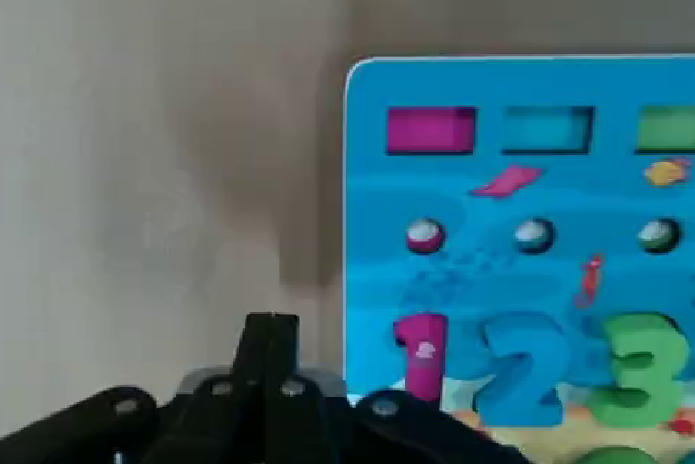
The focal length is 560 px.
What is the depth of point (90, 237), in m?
0.177
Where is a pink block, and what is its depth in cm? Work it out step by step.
Location: (418, 131)
Edge pixels: (388, 130), (474, 130)
Size in pixels = 474 - 388 = 86 px
Actual size ≈ 2.4 cm
Distance from the camera = focal length * actual size / size in pixels = 560 * 2.4 / 86 = 15.6 cm
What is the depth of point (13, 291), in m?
0.185
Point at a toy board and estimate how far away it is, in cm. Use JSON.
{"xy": [551, 214], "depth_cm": 16.5}
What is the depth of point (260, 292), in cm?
18.1
